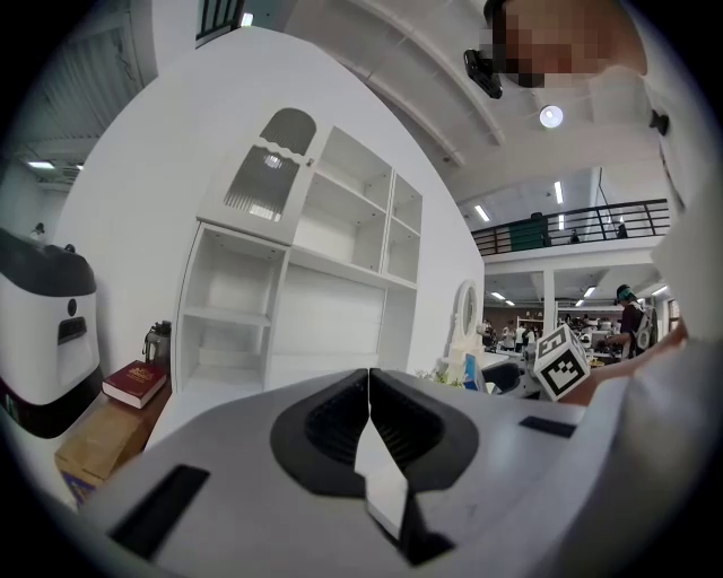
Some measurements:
Of pixel column 473, row 206 and pixel column 414, row 300, which has the smaller depth?
pixel column 414, row 300
Of pixel column 246, row 353 and pixel column 340, row 143, which has the smaller depth?
pixel column 246, row 353
Of pixel column 224, row 280 and pixel column 459, row 367, which has the smaller depth?
pixel column 224, row 280
What is the distance between the camera and pixel column 240, row 339 in cm? Round it.
62 cm
What's the distance between pixel column 224, row 280 and pixel column 473, row 206 in cm? Round it.
631 cm
